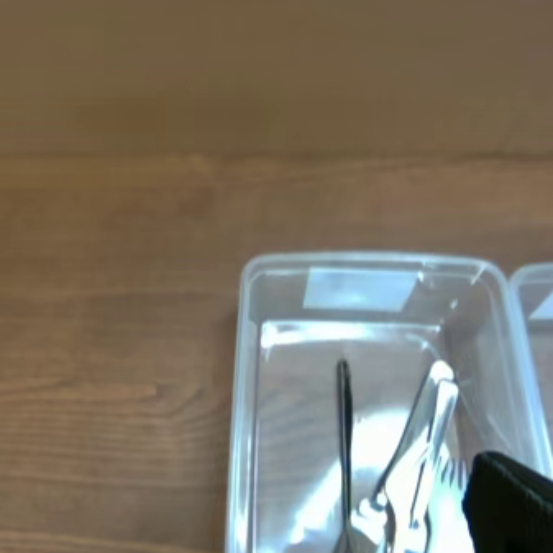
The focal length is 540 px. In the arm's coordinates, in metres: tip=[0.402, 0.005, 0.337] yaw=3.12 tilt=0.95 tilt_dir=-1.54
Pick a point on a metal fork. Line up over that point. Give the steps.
Metal fork: pixel (450, 548)
Spot straight below the gripper: (238, 534)
Error right in the image: about 0.149 m
Error up in the image: about -0.006 m
Image right, in the arm's axes = (cos(yaw), sin(yaw)) = (cos(3.12), sin(3.12)) = (-1.000, 0.022)
Image up, in the arm's axes = (-sin(yaw), cos(yaw)) = (-0.022, -1.000)
Move = error right * image right + error up * image up = 0.149 * (-1.000, 0.022) + (-0.006) * (-0.022, -1.000) = (-0.149, 0.009) m
Target = tip + move = (0.402, 0.005) + (-0.149, 0.009) = (0.253, 0.014) m
Distance to move = sqrt((-0.149)^2 + 0.009^2) = 0.149 m
Lined up before moving (within 0.02 m)? 0.149 >= 0.02, so no
